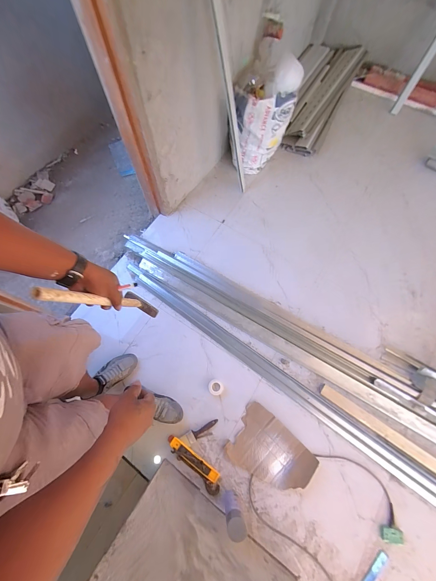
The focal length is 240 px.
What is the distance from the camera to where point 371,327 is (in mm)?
1211

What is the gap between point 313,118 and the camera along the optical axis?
157.1cm

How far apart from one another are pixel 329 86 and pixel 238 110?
3.199ft

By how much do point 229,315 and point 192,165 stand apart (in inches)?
34.00

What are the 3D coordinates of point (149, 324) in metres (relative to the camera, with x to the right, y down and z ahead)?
(-0.342, 0.169, 1.166)

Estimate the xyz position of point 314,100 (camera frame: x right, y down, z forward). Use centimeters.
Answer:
(61.7, -123.3, 162.5)

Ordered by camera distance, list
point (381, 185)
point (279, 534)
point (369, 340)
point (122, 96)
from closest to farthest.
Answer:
1. point (122, 96)
2. point (279, 534)
3. point (369, 340)
4. point (381, 185)

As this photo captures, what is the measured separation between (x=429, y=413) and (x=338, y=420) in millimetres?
356

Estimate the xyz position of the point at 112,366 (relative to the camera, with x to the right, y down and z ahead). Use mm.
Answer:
(-470, 337, 1044)

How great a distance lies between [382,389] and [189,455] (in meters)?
0.858

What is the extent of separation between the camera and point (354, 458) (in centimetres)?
101.8

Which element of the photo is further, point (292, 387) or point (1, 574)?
point (292, 387)

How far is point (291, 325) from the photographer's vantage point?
1155mm

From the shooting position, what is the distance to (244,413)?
104.3cm

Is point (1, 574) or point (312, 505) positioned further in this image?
point (312, 505)

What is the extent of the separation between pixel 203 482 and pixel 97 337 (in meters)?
0.725

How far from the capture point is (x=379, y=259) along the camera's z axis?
1330mm

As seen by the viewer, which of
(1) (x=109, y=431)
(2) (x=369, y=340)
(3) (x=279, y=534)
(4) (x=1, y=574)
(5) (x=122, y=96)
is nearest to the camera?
(4) (x=1, y=574)

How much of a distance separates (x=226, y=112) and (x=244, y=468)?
5.311ft

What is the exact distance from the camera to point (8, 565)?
24.2cm

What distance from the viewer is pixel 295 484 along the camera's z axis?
0.962 metres

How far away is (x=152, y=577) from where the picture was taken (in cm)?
47.3

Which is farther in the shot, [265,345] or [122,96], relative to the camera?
[265,345]
